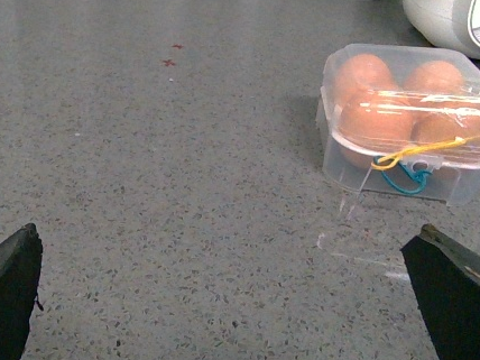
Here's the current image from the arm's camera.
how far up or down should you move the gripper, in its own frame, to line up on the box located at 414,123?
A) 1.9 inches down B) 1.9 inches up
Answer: A
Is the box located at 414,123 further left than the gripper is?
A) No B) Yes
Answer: A
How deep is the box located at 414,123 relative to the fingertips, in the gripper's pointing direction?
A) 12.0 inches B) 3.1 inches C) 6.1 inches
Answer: C
